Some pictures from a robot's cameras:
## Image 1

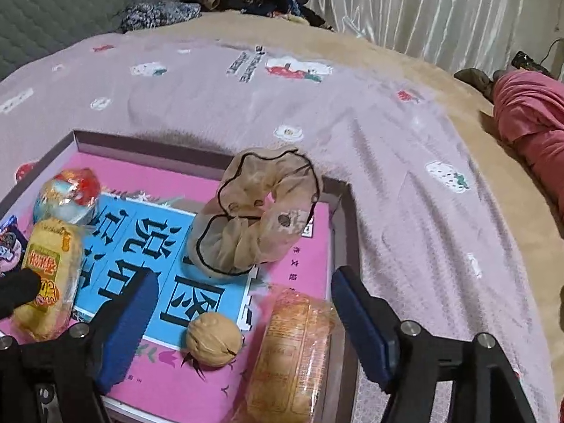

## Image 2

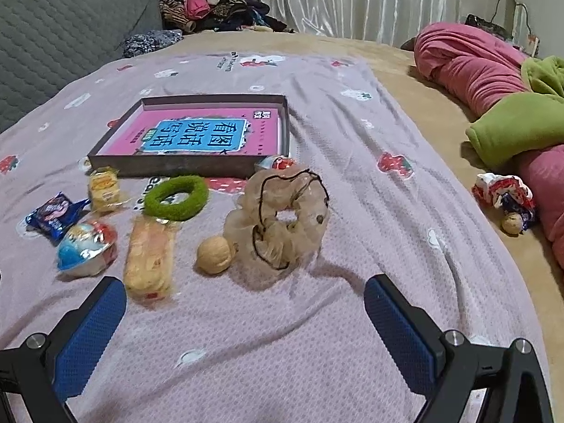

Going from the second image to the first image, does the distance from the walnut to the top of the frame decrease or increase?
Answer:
increase
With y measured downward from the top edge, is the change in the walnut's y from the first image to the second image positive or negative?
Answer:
negative
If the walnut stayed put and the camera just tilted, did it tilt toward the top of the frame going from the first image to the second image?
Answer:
no
